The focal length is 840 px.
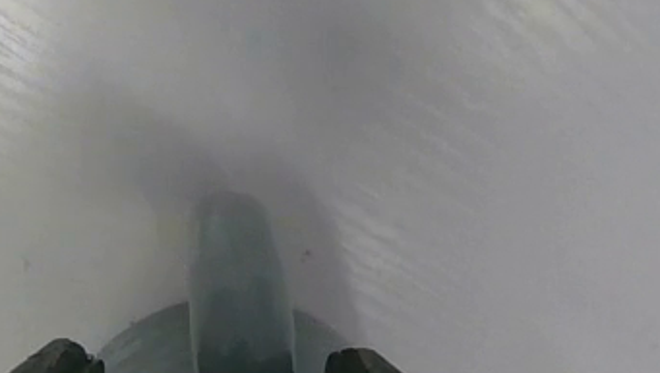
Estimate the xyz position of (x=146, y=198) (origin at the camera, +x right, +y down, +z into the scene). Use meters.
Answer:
(-0.044, 0.003, 0.197)

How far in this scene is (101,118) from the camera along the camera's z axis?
0.610 ft

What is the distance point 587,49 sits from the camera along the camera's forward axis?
20.4 centimetres

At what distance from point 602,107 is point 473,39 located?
0.128 ft

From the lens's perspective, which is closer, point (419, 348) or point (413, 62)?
point (413, 62)

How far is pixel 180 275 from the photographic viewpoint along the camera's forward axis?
208mm

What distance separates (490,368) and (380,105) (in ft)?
0.295

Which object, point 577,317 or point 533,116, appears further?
point 577,317

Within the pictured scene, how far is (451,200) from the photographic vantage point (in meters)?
0.215

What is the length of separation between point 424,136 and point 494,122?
0.67 inches

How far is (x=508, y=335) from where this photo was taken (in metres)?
0.238

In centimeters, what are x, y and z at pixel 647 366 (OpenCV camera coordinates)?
(9.2, 5.3, 25.4)

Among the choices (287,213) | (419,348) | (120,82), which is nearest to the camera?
(120,82)

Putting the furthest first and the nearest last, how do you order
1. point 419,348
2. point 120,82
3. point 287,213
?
point 419,348 > point 287,213 > point 120,82

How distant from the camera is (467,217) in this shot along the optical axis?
0.218 metres

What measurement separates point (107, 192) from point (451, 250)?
9.0cm

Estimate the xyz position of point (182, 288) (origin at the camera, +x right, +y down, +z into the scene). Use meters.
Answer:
(-0.038, 0.026, 0.210)

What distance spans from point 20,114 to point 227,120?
0.153 feet

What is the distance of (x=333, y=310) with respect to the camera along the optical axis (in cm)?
22.3

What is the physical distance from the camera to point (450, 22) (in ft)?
0.635

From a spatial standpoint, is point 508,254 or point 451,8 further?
point 508,254

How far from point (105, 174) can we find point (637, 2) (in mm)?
127

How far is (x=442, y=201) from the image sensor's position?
0.704 feet
